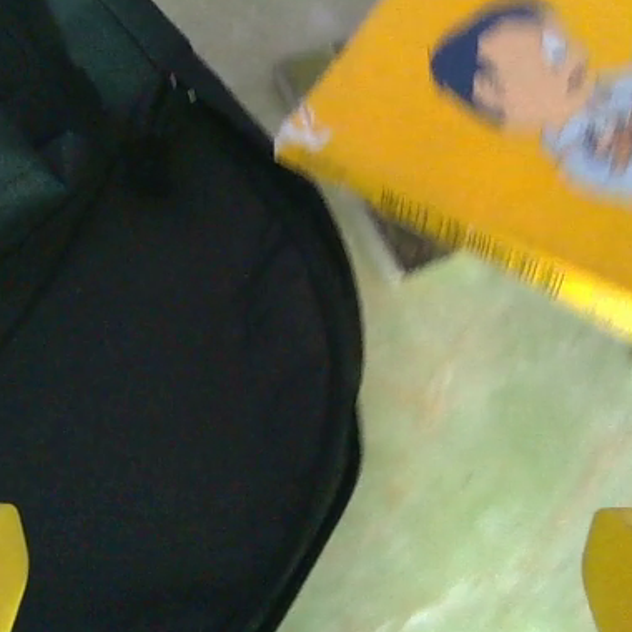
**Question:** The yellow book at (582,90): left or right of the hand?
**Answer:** Right!

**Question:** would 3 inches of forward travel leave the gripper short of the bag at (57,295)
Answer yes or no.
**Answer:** yes

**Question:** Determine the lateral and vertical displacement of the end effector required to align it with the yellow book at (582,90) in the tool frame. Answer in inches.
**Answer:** It's 3 inches to the right and 1 inch up in the gripper's frame.

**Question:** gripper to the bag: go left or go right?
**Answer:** I'd say left.

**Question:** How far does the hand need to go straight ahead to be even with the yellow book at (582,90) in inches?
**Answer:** About 6 inches, forward only.

